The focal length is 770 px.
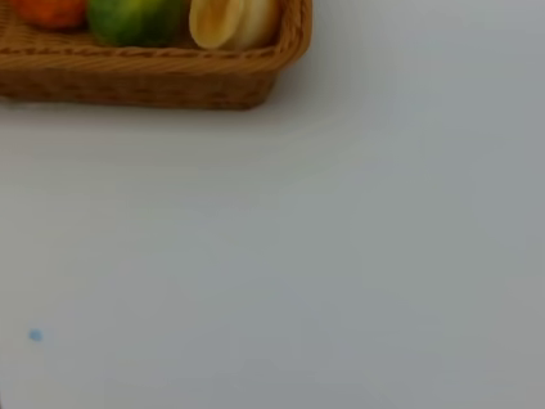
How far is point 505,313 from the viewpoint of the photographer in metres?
0.440

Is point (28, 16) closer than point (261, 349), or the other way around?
point (261, 349)

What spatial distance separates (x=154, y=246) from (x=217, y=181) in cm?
6.3

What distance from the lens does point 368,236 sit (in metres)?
0.476

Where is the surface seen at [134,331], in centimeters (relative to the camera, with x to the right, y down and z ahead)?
(-7.6, 7.0, 43.0)

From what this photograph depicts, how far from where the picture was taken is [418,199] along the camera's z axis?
0.495 metres

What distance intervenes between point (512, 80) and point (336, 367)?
0.908 feet

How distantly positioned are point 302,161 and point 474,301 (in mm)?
146

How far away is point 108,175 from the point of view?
50.5cm

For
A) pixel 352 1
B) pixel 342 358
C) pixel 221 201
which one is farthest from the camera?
pixel 352 1

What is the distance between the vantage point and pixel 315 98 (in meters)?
0.557

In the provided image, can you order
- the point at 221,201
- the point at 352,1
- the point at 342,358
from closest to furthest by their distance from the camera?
the point at 342,358 < the point at 221,201 < the point at 352,1

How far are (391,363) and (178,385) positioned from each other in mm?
114

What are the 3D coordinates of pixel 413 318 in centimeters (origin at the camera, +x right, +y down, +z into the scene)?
(7.9, 6.4, 43.7)

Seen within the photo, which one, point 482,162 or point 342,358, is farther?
point 482,162

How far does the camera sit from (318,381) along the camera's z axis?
412 mm

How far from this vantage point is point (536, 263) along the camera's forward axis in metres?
0.463

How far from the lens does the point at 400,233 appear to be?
477 mm

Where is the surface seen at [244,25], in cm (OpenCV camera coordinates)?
(-1.9, -12.2, 52.5)

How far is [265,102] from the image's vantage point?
552mm

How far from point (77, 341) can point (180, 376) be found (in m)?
0.061

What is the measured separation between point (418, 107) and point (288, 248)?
0.158 m

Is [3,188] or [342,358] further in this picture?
[3,188]
